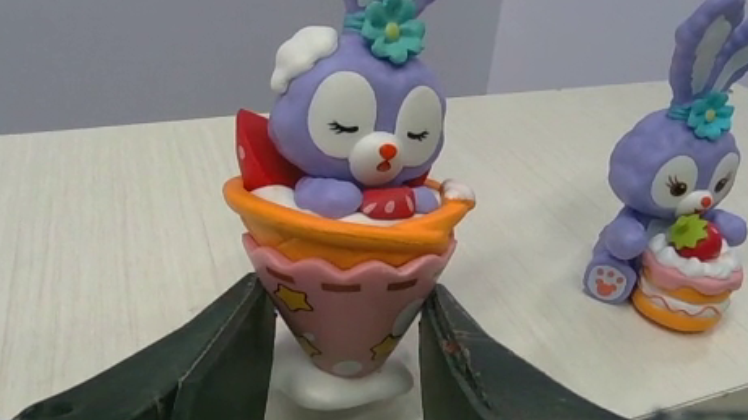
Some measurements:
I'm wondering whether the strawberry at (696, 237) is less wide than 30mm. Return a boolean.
True
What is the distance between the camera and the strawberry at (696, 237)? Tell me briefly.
Its depth is about 169mm.
